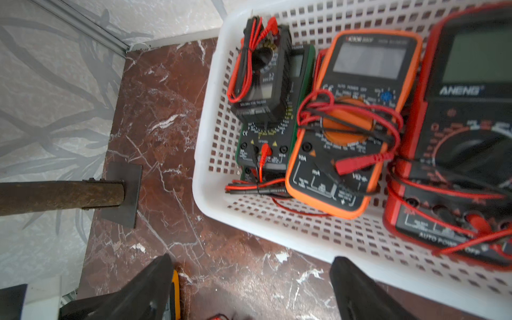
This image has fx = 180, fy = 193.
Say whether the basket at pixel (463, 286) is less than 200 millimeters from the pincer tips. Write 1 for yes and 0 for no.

1

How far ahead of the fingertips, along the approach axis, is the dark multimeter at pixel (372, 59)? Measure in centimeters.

About 13 centimeters.

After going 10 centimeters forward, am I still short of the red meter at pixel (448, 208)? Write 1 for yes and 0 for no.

0

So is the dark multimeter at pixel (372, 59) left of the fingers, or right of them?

Right.

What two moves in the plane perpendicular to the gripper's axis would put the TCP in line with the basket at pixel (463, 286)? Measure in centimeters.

16 centimeters right, 5 centimeters down.

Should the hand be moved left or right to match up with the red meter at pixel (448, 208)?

Right.

